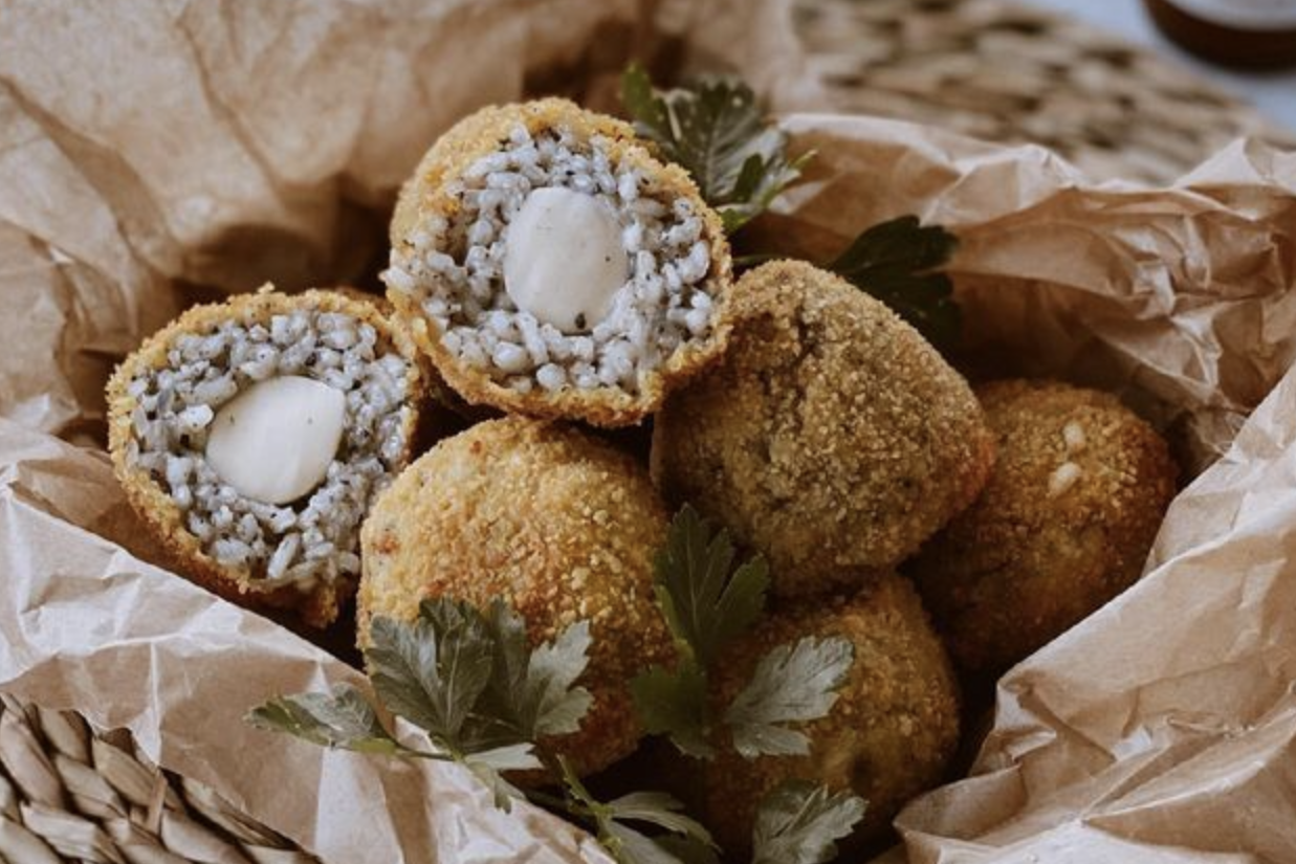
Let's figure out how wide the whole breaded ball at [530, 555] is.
about 4.9 cm
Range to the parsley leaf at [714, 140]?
about 51.2 cm
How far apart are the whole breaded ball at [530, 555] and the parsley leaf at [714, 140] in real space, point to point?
about 9.8 cm
